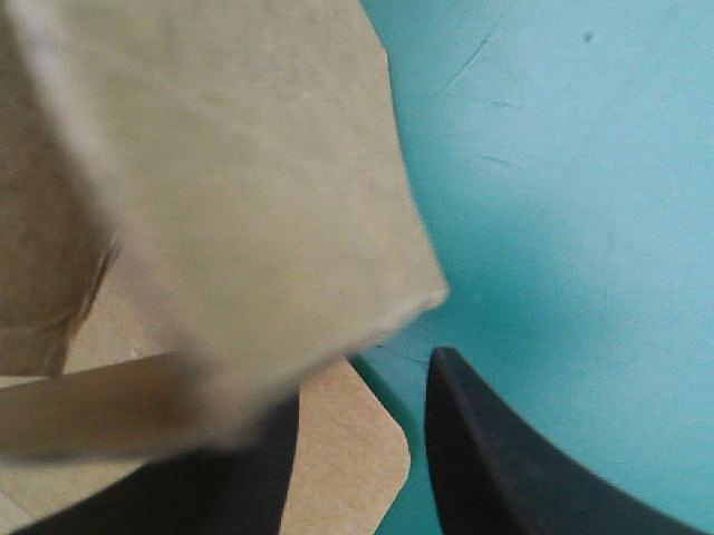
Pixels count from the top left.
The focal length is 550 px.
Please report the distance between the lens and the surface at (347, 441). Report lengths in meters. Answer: Roughly 0.235 m.
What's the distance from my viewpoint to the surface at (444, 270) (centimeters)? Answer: About 22.5 cm from the camera.
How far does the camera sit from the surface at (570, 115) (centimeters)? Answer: It's roughly 21.1 cm from the lens.
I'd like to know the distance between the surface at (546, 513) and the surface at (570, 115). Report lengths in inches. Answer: Around 7.0 in, point to point.
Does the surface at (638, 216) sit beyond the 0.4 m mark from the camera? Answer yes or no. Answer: no
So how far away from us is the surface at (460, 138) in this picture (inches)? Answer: The depth is 8.7 in.
